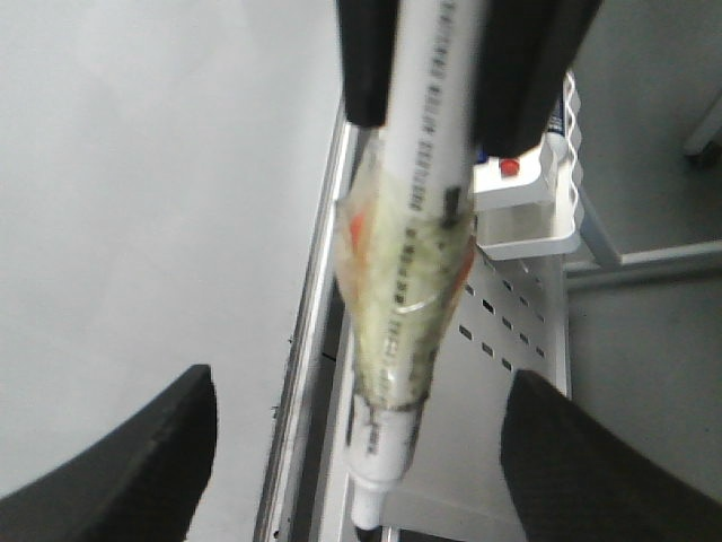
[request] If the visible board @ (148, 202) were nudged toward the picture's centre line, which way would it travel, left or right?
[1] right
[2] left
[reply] [1]
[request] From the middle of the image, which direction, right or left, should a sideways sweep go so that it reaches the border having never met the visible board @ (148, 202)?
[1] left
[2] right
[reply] [2]
